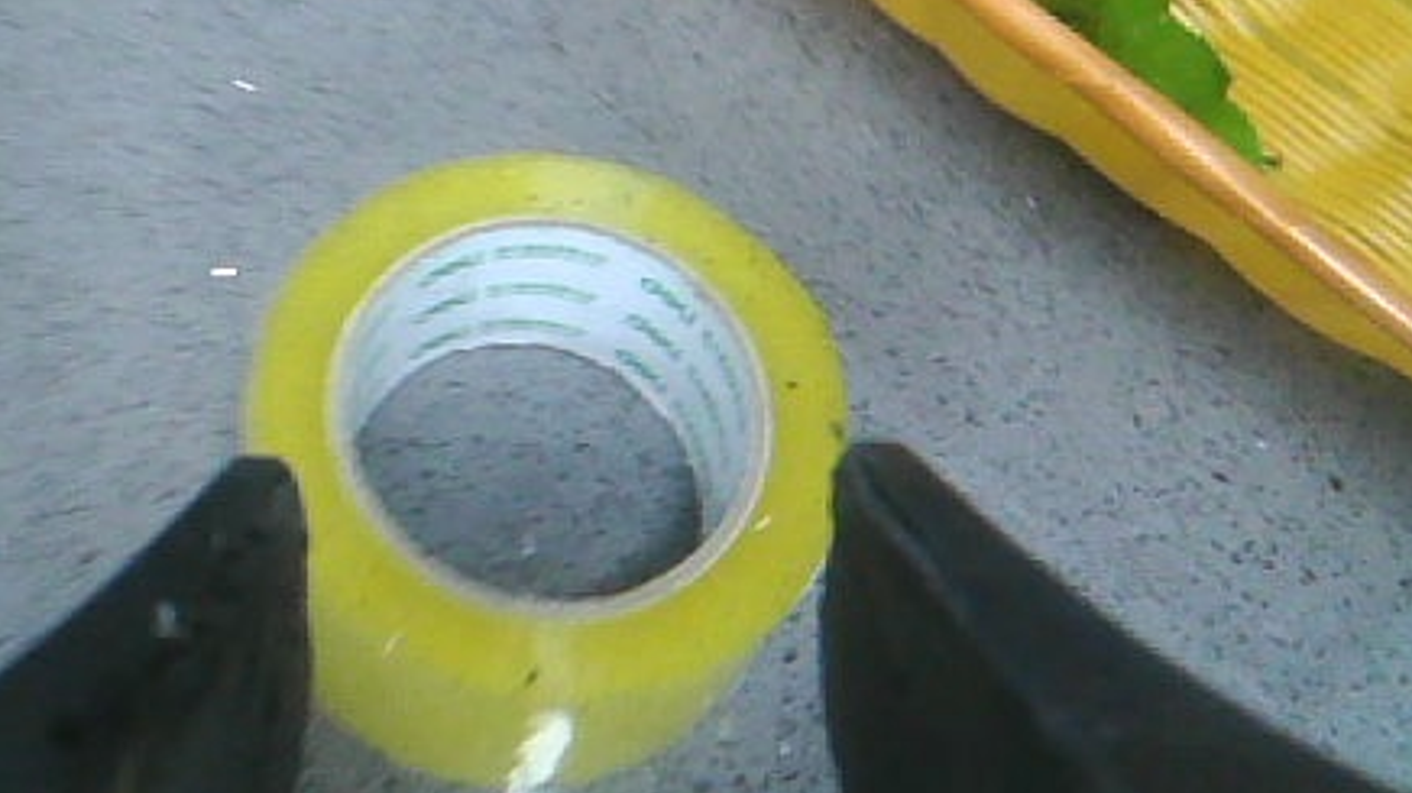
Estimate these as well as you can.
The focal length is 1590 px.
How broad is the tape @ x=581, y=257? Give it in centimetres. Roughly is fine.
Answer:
Just about 11 centimetres.
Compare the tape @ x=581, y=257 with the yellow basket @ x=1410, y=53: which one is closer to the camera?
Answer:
Looks like the tape.
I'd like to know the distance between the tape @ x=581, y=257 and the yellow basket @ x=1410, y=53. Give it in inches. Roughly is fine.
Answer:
I'd say 10 inches.
